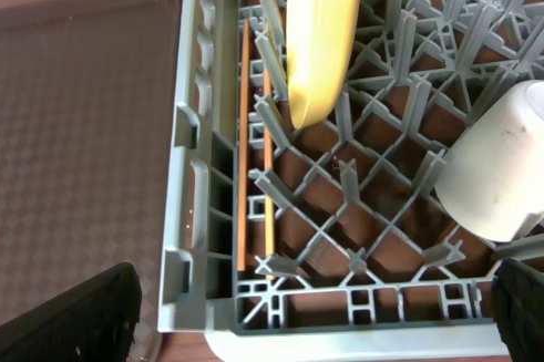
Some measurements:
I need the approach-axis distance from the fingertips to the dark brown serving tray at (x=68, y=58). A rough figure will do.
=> approx. 34 centimetres
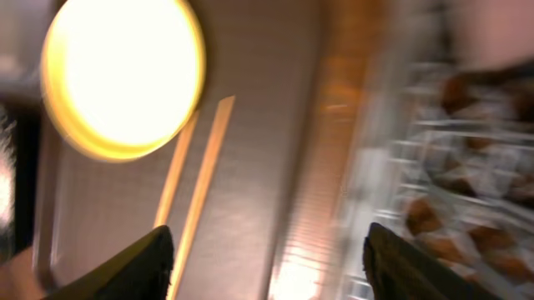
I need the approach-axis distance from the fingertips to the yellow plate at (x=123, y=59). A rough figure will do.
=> approx. 24 centimetres
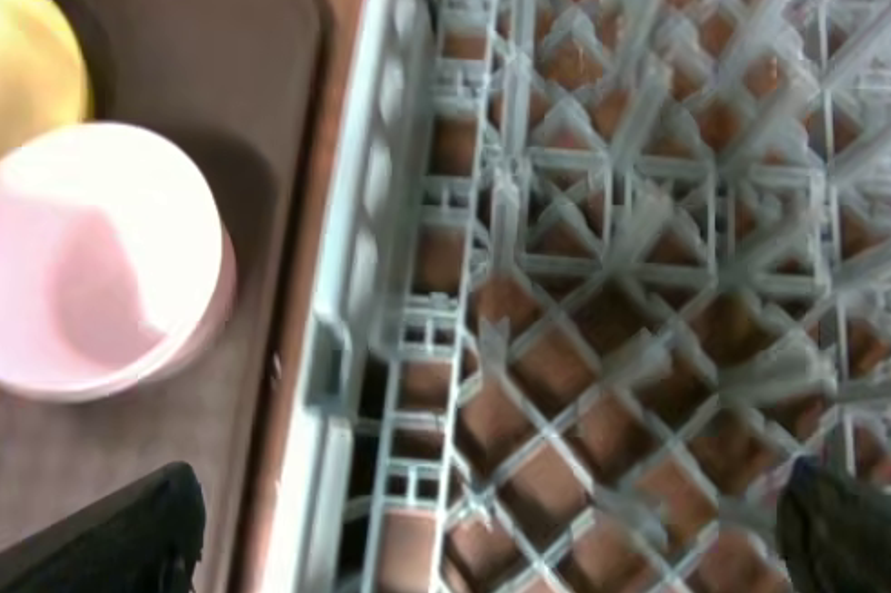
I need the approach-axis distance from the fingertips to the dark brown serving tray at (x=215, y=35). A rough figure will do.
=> approx. 29 centimetres
